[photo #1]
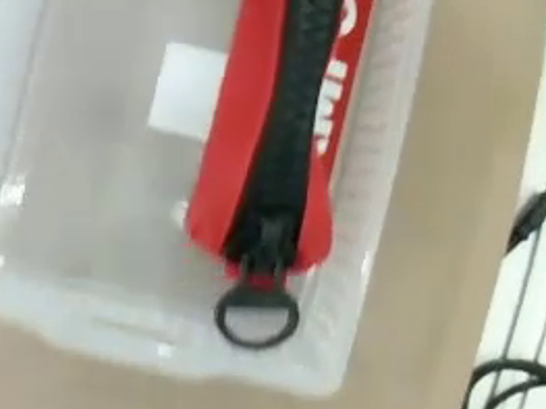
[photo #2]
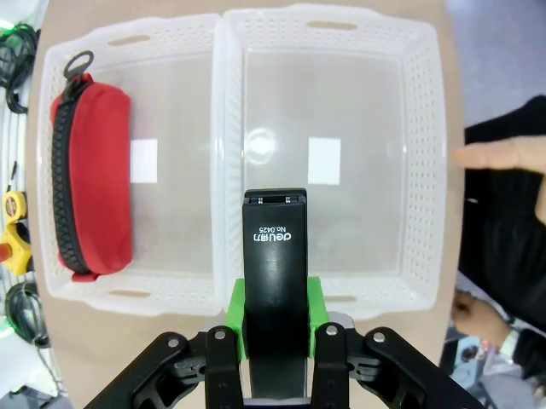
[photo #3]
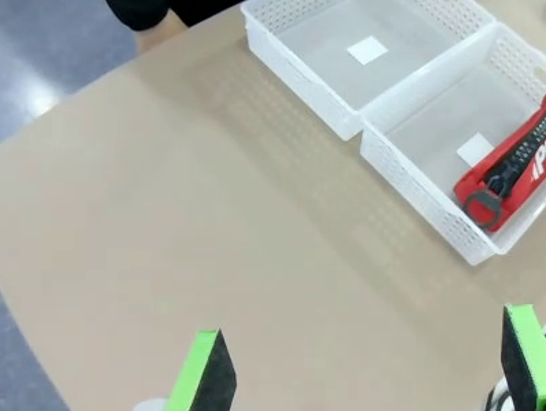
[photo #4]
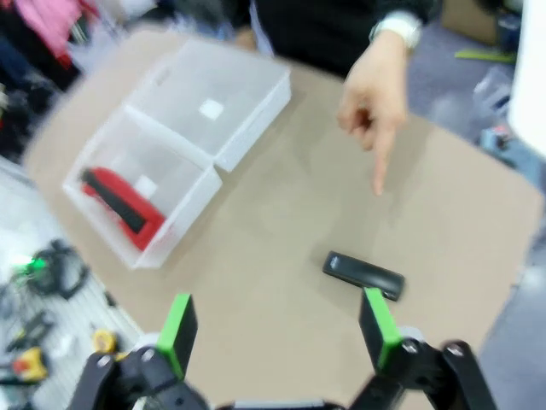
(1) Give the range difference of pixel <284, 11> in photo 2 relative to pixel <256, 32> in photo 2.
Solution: -38mm
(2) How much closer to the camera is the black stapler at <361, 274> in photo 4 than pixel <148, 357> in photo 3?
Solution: 85mm
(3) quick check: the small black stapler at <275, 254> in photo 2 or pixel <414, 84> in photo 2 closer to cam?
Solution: the small black stapler at <275, 254> in photo 2
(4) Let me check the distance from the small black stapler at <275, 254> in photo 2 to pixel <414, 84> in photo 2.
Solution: 277mm
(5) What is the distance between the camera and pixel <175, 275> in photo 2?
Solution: 352mm
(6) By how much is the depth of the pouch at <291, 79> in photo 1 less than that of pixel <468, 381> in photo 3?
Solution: 154mm
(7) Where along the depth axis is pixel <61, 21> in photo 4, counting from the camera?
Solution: 1252mm
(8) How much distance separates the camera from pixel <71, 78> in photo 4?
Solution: 1562mm
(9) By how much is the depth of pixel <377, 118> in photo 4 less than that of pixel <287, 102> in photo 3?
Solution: 303mm
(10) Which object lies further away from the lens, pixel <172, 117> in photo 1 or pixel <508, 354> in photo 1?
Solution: pixel <508, 354> in photo 1
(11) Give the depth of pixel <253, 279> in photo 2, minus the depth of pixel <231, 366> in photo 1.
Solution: -235mm
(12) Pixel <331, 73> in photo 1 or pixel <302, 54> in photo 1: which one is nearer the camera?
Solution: pixel <302, 54> in photo 1
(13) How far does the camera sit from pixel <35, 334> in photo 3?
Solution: 478mm
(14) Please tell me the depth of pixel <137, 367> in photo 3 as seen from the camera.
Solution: 471mm
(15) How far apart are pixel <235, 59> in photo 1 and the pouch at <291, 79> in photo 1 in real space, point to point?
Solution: 86mm
